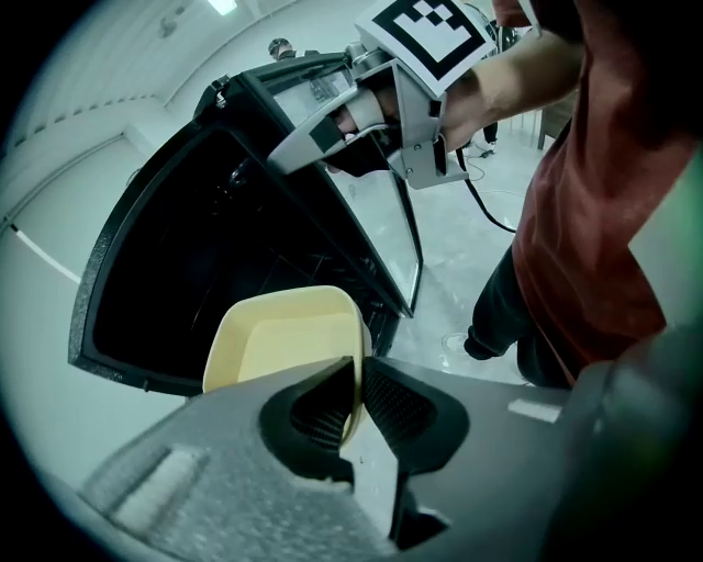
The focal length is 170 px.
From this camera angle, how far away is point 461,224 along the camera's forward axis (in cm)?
101.6

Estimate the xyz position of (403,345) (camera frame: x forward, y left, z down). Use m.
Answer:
(0.848, -0.274, 0.366)

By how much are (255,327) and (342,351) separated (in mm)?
119

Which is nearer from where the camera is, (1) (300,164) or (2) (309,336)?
(1) (300,164)

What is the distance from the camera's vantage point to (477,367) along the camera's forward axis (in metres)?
0.648

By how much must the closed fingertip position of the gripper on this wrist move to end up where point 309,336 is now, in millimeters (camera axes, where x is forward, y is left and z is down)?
(49, 53, 5)

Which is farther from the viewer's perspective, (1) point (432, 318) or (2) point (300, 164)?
(1) point (432, 318)

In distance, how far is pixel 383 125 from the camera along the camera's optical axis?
10.5 centimetres

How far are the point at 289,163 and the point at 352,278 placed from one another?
0.426 m

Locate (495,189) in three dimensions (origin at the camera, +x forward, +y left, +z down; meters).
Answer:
(0.996, -1.152, -0.722)

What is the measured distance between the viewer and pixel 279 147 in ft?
0.374

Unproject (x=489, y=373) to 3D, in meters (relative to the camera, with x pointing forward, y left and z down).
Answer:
(0.609, -0.665, 0.469)

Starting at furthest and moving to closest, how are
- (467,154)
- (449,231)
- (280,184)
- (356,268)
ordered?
1. (467,154)
2. (449,231)
3. (356,268)
4. (280,184)

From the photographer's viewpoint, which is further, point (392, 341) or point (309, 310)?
point (392, 341)

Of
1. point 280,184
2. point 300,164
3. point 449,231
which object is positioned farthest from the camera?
point 449,231

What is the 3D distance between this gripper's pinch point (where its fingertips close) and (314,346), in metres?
0.065

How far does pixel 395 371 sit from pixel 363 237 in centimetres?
29.9

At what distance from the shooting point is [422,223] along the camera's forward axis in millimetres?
1160

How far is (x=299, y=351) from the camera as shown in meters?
0.155

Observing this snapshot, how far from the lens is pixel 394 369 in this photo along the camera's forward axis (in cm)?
8.4

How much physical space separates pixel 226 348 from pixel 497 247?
1.285 m

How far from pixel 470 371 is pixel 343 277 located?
2.548 feet

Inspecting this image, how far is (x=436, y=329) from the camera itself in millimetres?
813

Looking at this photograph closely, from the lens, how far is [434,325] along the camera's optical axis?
2.718 ft

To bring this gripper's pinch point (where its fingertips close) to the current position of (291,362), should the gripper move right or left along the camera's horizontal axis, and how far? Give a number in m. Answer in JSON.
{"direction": "left", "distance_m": 0.071}

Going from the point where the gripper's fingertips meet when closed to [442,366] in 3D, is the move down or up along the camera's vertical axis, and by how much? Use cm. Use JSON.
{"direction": "down", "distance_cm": 39.3}

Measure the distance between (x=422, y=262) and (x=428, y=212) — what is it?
49.3 cm
